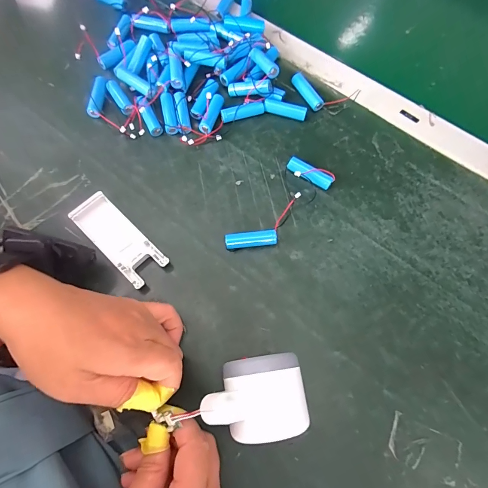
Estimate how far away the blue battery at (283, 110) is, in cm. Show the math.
Edge pixels: (263, 104), (306, 114)
True size ≈ 5.1 cm
Apparent size = √((306 - 263)² + (114 - 104)²) = 44 px
Focal length ≈ 330 px
Depth = focal length × true size / apparent size = 330 × 5.1 / 44 = 38.2 cm
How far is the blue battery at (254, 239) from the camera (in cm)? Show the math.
Edge pixels: (225, 242), (277, 236)
True size ≈ 5.2 cm
Apparent size = √((277 - 225)² + (242 - 236)²) = 52 px
Depth = focal length × true size / apparent size = 330 × 5.2 / 52 = 33.0 cm
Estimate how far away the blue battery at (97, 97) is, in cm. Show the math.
Edge pixels: (103, 76), (91, 117)
True size ≈ 5.0 cm
Apparent size = √((103 - 91)² + (117 - 76)²) = 43 px
Depth = focal length × true size / apparent size = 330 × 5.0 / 43 = 38.4 cm
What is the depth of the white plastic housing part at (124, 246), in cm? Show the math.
Edge pixels: (73, 209), (144, 284)
True size ≈ 10.1 cm
Apparent size = √((144 - 73)² + (284 - 209)²) = 103 px
Depth = focal length × true size / apparent size = 330 × 10.1 / 103 = 32.4 cm
